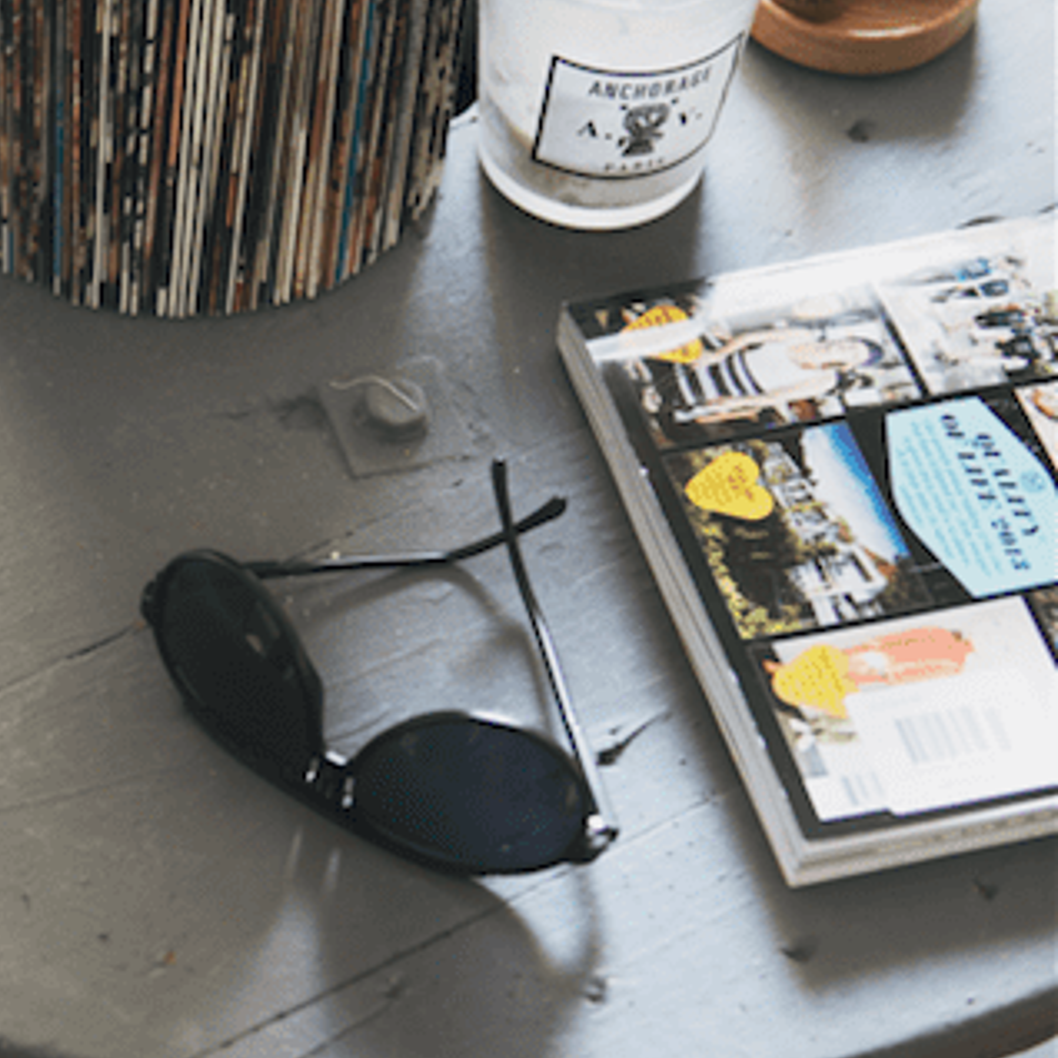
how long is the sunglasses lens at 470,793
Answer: 6.4 centimetres
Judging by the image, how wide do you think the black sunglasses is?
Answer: 14.0 centimetres
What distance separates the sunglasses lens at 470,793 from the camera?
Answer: 88.7 centimetres
